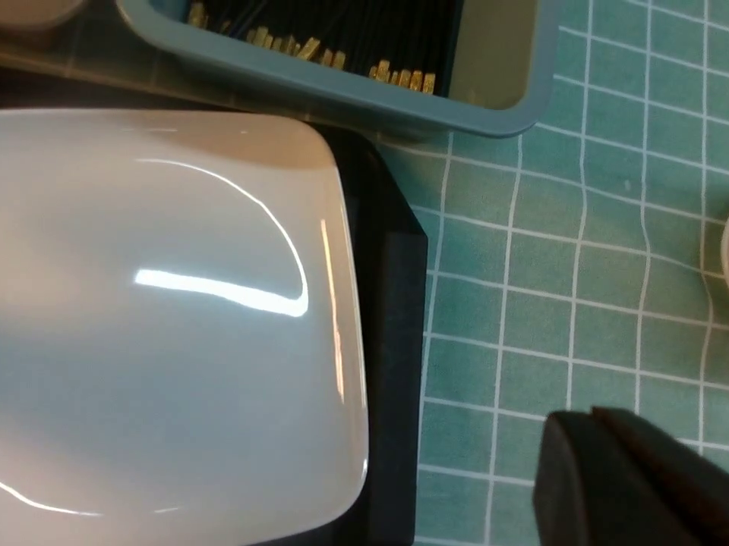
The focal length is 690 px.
What distance separates the tabletop located at (521, 303) from the camera? No need to be exact. Write numbers in words. Answer: forty-five centimetres
Tell me how far into the scene the surface at (105, 371) sits, measured from the camera. No need to be exact. Write numbers in words. Answer: thirty-six centimetres
Measure the straight-line distance from the tabletop located at (521, 303) to the surface at (356, 453). No need to be exact. Write numbers in words. Answer: fifteen centimetres
The surface at (223, 128) is how far from the camera? No need to be exact. Write numbers in words. Answer: forty centimetres
What's the depth to the surface at (55, 139)? No need to be exact. Write numbers in words. Answer: thirty-seven centimetres
